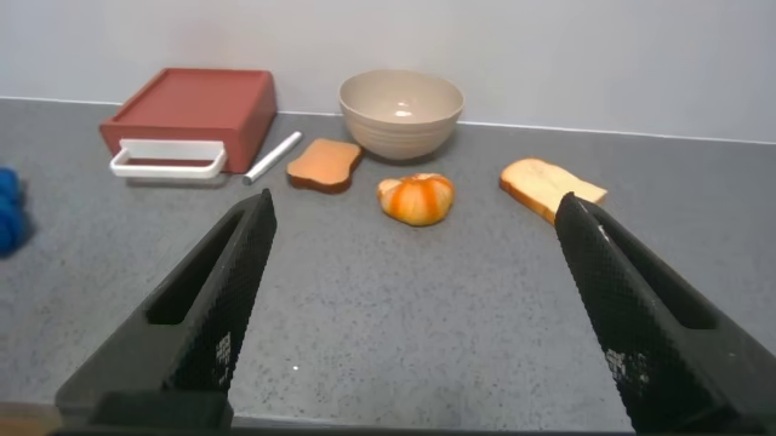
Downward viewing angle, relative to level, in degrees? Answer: roughly 41°
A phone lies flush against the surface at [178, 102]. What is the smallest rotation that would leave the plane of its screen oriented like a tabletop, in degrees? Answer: roughly 0°
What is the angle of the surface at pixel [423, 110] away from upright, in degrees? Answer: roughly 33°
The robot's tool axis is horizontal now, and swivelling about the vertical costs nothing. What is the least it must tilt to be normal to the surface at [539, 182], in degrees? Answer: roughly 90°
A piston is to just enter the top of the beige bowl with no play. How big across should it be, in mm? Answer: roughly 187 mm
